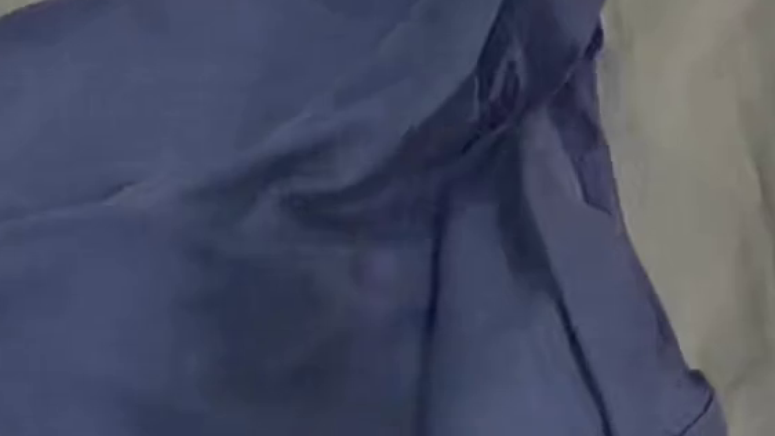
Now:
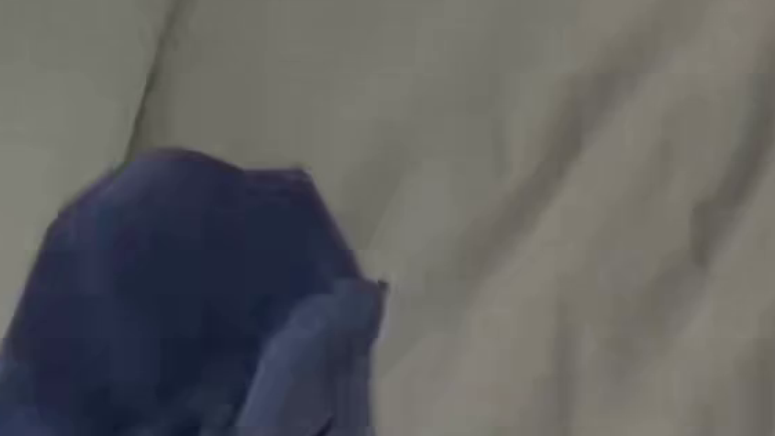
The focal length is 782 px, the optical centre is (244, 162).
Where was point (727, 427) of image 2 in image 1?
[738, 58]
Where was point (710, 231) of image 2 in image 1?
out of view
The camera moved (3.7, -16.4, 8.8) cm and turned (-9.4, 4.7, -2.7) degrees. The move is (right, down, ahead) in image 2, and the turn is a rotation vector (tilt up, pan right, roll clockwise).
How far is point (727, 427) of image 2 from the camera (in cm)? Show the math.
In image 1: (738, 58)
Lens distortion: too large to triangulate
Depth by eye ≈ 20.4 cm
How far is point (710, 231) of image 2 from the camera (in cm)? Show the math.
In image 1: out of view, so can't triangulate
Depth by eye ≈ 23.5 cm
